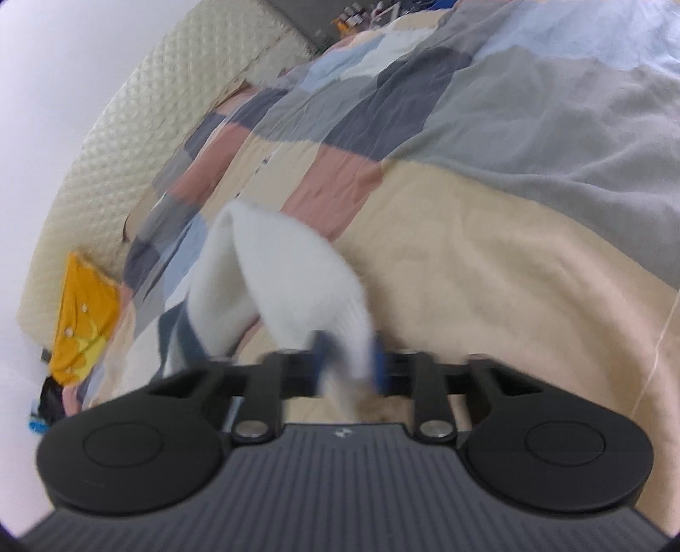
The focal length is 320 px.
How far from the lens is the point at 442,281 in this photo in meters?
0.160

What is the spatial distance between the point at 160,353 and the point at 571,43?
60.5 centimetres

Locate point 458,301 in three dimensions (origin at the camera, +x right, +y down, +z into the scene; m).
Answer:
(0.054, 0.017, 0.147)

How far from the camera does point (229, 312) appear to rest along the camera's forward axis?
0.782 ft

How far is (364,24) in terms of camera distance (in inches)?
35.49

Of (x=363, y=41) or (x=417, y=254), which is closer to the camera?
(x=417, y=254)

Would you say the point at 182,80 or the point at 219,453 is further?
the point at 182,80

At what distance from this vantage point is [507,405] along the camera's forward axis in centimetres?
6.0

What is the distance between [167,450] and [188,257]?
0.582 m

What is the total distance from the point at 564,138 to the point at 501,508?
7.32 inches

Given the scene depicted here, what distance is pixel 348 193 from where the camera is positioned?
287 mm

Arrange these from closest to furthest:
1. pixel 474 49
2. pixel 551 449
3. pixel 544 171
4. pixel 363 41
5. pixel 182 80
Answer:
pixel 551 449, pixel 544 171, pixel 474 49, pixel 363 41, pixel 182 80

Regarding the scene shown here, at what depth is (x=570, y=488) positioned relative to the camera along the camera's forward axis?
0.034m

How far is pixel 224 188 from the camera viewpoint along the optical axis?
2.063 feet

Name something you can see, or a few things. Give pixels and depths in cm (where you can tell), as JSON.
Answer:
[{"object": "white sleeve", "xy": [289, 271]}, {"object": "quilt", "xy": [488, 254]}, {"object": "quilted cream headboard", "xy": [140, 140], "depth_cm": 82.6}]

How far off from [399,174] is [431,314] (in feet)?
0.427

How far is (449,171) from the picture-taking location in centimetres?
19.9

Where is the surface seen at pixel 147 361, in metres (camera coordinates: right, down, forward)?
(-0.315, 0.149, 0.408)
